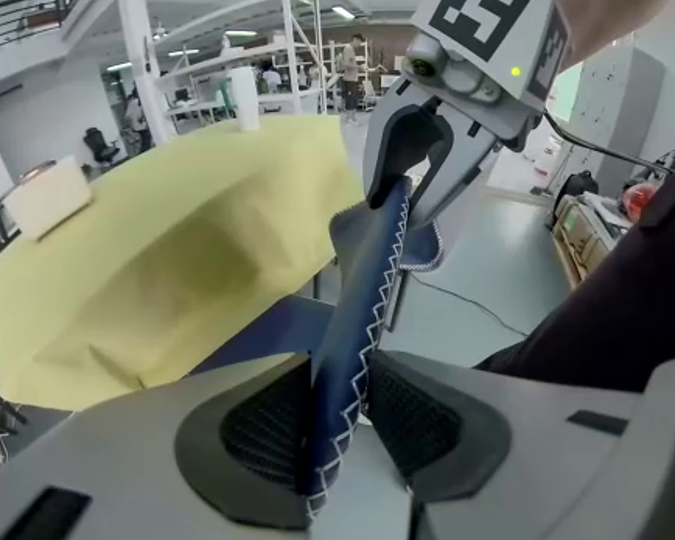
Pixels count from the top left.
How far does the camera sit from the surface at (405, 321)? Tell me briefly. The surface at (405, 321) sits 1.116 m from the camera.
How far does the camera sit from the surface at (342, 361)? Tell me briefly. The surface at (342, 361) sits 0.112 m from the camera.
How far does the camera sit from the surface at (182, 41)? Tell me briefly. The surface at (182, 41) sits 1.740 m from the camera.
How far does the camera sit from the surface at (224, 145)? Tell me briefly. The surface at (224, 145) sits 0.635 m from the camera.
